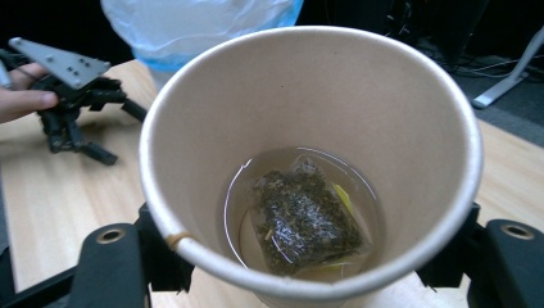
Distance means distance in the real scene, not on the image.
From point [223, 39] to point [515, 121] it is 172 centimeters.
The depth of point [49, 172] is 38 centimeters.
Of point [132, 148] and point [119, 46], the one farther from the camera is point [119, 46].
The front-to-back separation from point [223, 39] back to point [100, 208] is 5 centimeters.
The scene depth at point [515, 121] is 141 centimeters.
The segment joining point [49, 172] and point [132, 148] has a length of 11 centimeters.
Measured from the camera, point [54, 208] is 34 centimeters away.
